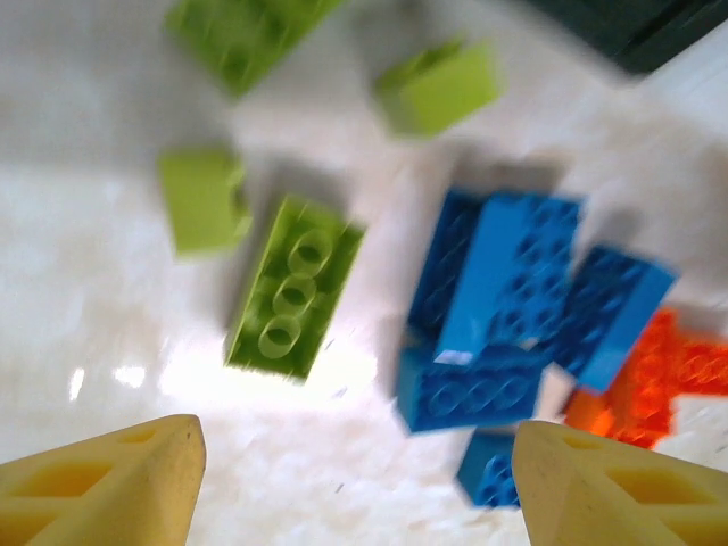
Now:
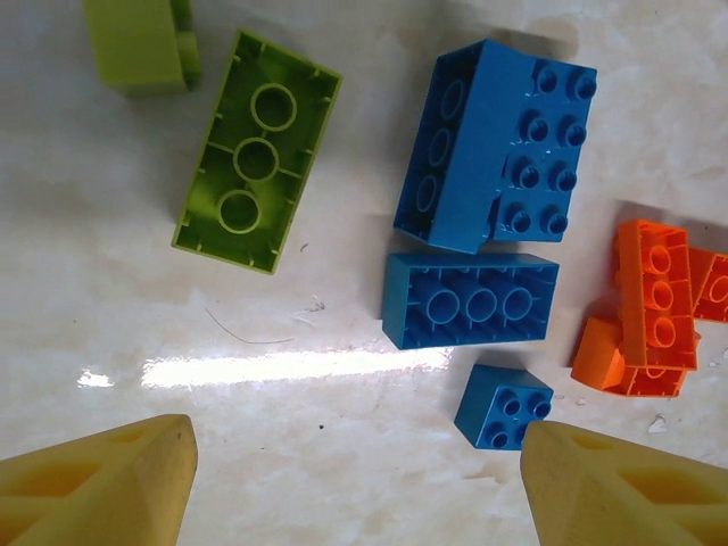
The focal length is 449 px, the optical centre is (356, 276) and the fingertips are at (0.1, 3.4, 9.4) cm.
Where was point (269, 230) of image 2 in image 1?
[302, 345]
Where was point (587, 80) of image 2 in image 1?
[574, 214]
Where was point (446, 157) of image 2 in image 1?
[454, 283]
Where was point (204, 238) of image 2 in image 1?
[251, 356]
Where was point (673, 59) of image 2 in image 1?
[653, 172]
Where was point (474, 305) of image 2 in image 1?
[474, 396]
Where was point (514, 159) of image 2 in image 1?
[513, 280]
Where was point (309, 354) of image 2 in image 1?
[332, 429]
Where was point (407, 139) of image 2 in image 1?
[421, 252]
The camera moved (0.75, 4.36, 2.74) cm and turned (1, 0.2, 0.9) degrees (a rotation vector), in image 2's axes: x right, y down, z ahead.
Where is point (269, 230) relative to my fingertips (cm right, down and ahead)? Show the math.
Match in image 1: (302, 345)
Lens distortion: small
With the camera's turn undone = (302, 345) rotated by (-1, -0.2, -0.9) degrees = (301, 354)
Disparity in y = 354 - 230 = 124 px
Pixels from centre = 354 - 276 = 78 px
Depth = (focal length · move down - pixels from centre · move ahead) / disparity = (449 · 4.36 - 78 · 2.74) / 124 = (1957.64 - 213.72) / 124 = 1743.92 / 124 = 14.1 cm
Right of the camera = (x - centre x) · depth / focal length = (269 - 356) · 14.1 / 449 = -2.7 cm
Down from the camera = (y - centre y) · depth / focal length = (230 - 276) · 14.1 / 449 = -1.4 cm
From the fingertips = (right, down, depth) - fingertips = (-2.7, -1.4, 14.1) - (0.1, 3.4, 9.4) = (-2.8, -4.8, 4.7) cm
Between the fingers? no
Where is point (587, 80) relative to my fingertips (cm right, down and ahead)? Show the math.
Match in image 1: (574, 214)
Lens distortion: small
With the camera's turn undone = (574, 214) rotated by (-1, -0.2, -0.9) degrees = (571, 219)
Disparity in y = 219 - 80 = 139 px
Pixels from centre = 219 - 276 = -57 px
Depth = (focal length · move down - pixels from centre · move ahead) / disparity = (449 · 4.36 - (-57) · 2.74) / 139 = (1957.64 - (-156.18)) / 139 = 2113.82 / 139 = 15.2 cm
Right of the camera ≈ 7.9 cm
Down from the camera ≈ -6.8 cm
From the fingertips = (right, down, depth) - fingertips = (7.9, -6.8, 15.2) - (0.1, 3.4, 9.4) = (7.8, -10.2, 5.8) cm
Between the fingers? no
